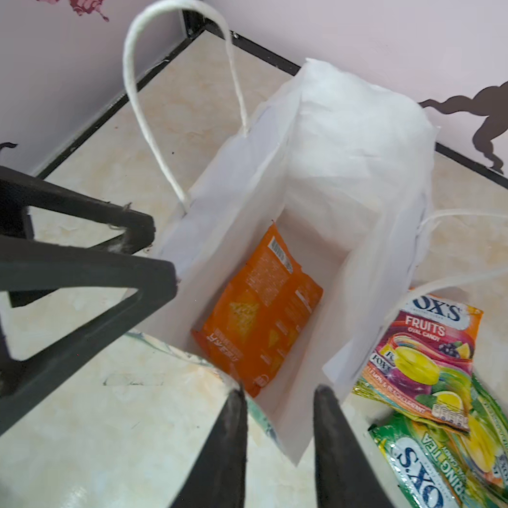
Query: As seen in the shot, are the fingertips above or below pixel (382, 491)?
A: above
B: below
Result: A
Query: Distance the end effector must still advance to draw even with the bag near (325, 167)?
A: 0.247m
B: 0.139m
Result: A
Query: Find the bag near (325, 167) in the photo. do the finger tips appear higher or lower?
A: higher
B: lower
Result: B
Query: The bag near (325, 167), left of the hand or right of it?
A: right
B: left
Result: A
